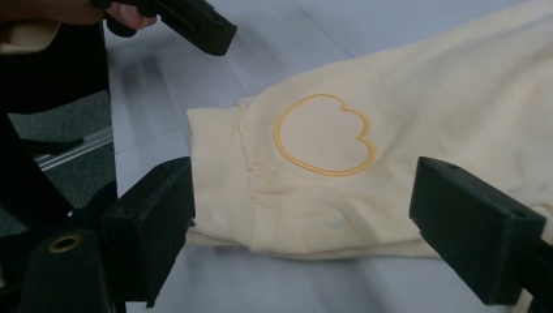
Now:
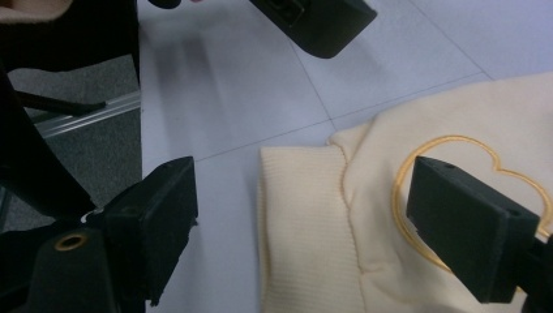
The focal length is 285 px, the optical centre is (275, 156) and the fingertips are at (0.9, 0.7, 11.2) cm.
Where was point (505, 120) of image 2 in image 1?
[350, 81]
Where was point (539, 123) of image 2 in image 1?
[371, 81]
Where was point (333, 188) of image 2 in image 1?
[233, 128]
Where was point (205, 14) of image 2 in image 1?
[158, 40]
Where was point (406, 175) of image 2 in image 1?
[284, 120]
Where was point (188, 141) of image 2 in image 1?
[147, 127]
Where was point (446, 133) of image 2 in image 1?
[312, 92]
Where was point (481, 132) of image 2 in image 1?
[335, 89]
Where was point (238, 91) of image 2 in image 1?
[183, 90]
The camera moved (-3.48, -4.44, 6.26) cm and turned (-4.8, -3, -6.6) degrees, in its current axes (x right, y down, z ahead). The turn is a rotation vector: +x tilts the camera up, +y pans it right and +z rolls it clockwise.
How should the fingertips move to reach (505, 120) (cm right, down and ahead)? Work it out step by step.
In image 1: (350, 81)
Lens distortion: small
Without the rotation = (350, 81) rotated by (4.8, 3, 6.6) degrees = (378, 64)
Disparity in x = 378 - 505 = -127 px
Pixels from centre = 378 - 275 = 103 px
Depth = (focal length × move right - pixels from centre × move ahead) / disparity = (285 × (-3.48) - 103 × 6.26) / (-127) = (-991.8 - 644.78) / (-127) = -1636.58 / (-127) = 12.9 cm
Right of the camera = (x - centre x) × depth / focal length = (505 - 275) × 12.9 / 285 = 10.4 cm
Down from the camera = (y - centre y) × depth / focal length = (120 - 156) × 12.9 / 285 = -1.6 cm
From the fingertips = (right, down, depth) - fingertips = (10.4, -1.6, 12.9) - (0.9, 0.7, 11.2) = (9.5, -2.3, 1.7) cm
Between the fingers? no
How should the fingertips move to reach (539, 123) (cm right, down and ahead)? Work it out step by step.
In image 1: (371, 81)
Lens distortion: small
Without the rotation = (371, 81) rotated by (4.8, 3, 6.6) degrees = (400, 66)
Disparity in x = 400 - 539 = -139 px
Pixels from centre = 400 - 275 = 125 px
Depth = (focal length × move right - pixels from centre × move ahead) / disparity = (285 × (-3.48) - 125 × 6.26) / (-139) = (-991.8 - 782.5) / (-139) = -1774.3 / (-139) = 12.8 cm
Right of the camera = (x - centre x) × depth / focal length = (539 - 275) × 12.8 / 285 = 11.9 cm
Down from the camera = (y - centre y) × depth / focal length = (123 - 156) × 12.8 / 285 = -1.5 cm
From the fingertips = (right, down, depth) - fingertips = (11.9, -1.5, 12.8) - (0.9, 0.7, 11.2) = (11.0, -2.2, 1.6) cm
Between the fingers? no
